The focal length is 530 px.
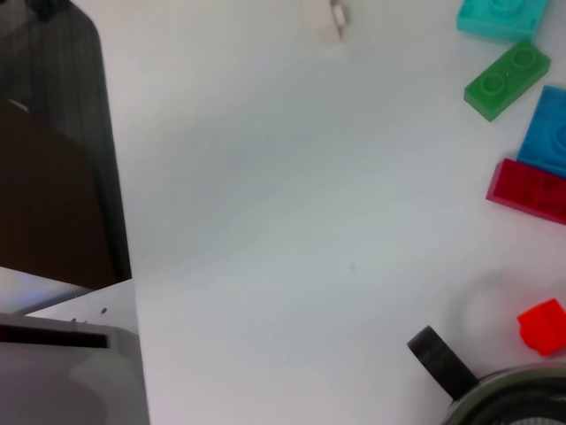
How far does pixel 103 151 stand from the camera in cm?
123.9

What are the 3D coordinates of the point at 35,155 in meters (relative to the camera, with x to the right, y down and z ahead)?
(-0.491, -0.114, 1.051)

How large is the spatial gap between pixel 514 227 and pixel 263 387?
0.12 meters

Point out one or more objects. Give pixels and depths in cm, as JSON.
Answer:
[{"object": "green block", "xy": [506, 80], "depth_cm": 22.1}]

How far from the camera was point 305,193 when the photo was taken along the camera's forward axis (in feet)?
0.80

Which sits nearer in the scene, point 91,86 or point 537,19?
point 537,19

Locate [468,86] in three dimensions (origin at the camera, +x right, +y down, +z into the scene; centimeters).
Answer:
(7.5, -5.3, 22.4)

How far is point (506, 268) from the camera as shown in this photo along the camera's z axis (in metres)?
0.21

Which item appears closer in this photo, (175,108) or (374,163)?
(374,163)

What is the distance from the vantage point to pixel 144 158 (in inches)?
10.90

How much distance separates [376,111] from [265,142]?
0.177 feet

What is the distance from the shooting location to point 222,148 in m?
0.26

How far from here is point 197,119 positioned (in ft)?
0.89

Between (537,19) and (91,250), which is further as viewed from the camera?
(91,250)

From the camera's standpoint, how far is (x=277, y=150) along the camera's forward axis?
0.25m

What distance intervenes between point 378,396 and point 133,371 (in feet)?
1.74

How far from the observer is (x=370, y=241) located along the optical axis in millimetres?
229
